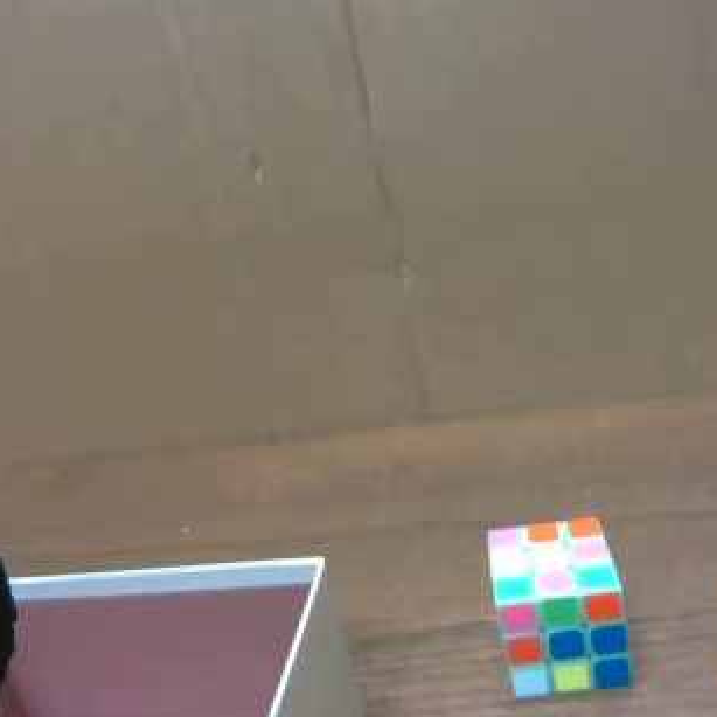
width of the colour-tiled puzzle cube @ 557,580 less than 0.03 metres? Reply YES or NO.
NO
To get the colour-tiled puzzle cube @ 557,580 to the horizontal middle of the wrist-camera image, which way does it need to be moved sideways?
left
